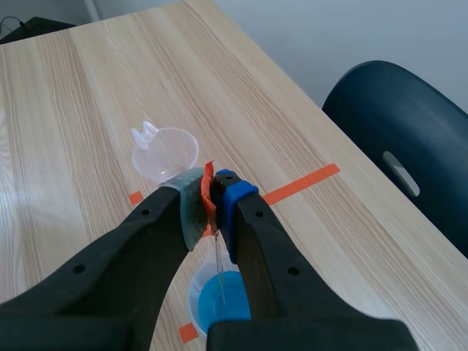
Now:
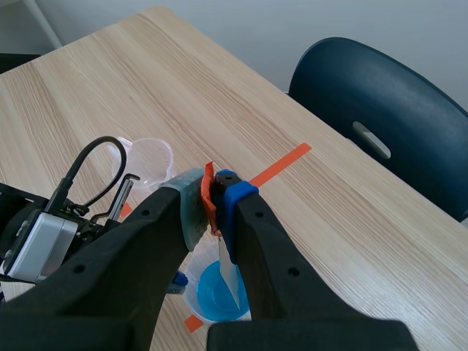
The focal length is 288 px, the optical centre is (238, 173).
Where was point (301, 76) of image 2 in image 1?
[339, 94]
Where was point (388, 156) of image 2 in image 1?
[416, 194]
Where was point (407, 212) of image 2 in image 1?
[432, 258]
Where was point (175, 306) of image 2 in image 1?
[172, 310]
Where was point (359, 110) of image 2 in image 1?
[394, 141]
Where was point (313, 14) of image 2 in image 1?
[359, 34]
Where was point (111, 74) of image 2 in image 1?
[146, 57]
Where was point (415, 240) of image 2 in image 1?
[437, 290]
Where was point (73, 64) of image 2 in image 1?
[109, 40]
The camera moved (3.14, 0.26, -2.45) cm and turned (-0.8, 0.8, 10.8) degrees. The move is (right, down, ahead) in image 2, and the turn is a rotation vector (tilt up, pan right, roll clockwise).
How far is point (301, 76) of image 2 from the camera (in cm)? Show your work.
Same point in image 1: (339, 94)
Lens distortion: small
Without the rotation = (339, 94) rotated by (0.8, -0.8, -10.8) degrees = (318, 73)
Disparity in x = 318 − 301 = 17 px
Pixels from centre = 318 − 238 = 80 px
Depth = (focal length × move right − pixels from centre × move ahead) / disparity = (288 × 3.14 − 80 × (-2.45)) / 17 = (904.32 − (-196)) / 17 = 1100.32 / 17 = 64.7 cm
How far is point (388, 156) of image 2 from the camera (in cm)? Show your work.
Same point in image 1: (416, 194)
Lens distortion: small
Without the rotation = (416, 194) rotated by (0.8, -0.8, -10.8) degrees = (411, 157)
Disparity in x = 411 − 388 = 23 px
Pixels from centre = 411 − 238 = 173 px
Depth = (focal length × move right − pixels from centre × move ahead) / disparity = (288 × 3.14 − 173 × (-2.45)) / 23 = (904.32 − (-423.85)) / 23 = 1328.17 / 23 = 57.7 cm
